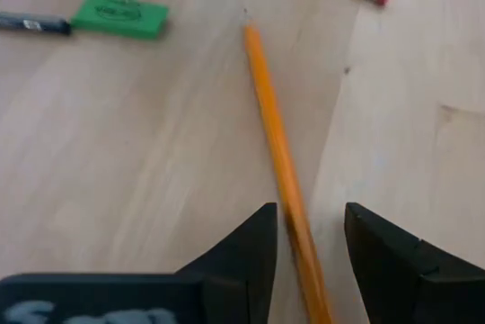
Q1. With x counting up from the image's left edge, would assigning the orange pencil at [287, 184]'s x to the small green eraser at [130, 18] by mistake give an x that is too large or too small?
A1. too large

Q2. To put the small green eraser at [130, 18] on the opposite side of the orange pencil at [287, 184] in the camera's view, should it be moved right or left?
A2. right

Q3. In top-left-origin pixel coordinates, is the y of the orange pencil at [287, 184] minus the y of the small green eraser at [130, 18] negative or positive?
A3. positive

